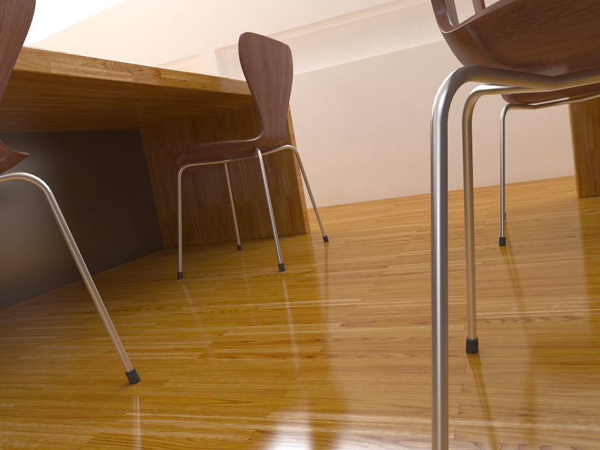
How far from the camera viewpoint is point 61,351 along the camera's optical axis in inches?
43.1

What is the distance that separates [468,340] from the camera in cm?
75

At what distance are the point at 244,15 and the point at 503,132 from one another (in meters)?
2.18

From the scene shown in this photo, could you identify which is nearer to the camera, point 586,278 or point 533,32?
point 533,32

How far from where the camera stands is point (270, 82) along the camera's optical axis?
160cm

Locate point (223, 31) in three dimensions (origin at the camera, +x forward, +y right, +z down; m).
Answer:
(3.16, -0.47, -1.18)

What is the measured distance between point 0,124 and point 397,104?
198cm

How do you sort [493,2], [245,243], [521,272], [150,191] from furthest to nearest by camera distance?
[493,2] > [150,191] > [245,243] > [521,272]

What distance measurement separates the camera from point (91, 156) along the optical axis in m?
2.08

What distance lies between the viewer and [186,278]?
1656mm

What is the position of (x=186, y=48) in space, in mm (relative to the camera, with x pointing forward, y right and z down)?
(3274, -714, -1113)

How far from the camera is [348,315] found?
101 cm

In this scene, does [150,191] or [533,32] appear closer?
[533,32]

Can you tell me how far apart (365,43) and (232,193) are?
1.43 metres

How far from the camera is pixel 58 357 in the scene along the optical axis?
41.7 inches

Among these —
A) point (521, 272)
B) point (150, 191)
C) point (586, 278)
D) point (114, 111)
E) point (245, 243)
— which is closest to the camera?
point (586, 278)

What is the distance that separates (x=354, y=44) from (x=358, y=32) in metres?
0.07

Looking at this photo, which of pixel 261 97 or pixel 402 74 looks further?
pixel 402 74

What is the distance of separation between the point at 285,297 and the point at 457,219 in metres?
0.93

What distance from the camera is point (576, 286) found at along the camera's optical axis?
96 cm

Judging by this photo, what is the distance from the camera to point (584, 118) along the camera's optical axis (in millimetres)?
1863

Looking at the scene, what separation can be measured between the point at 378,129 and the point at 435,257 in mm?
2641

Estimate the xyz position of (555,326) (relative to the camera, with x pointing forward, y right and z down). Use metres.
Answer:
(0.80, 0.39, 0.16)
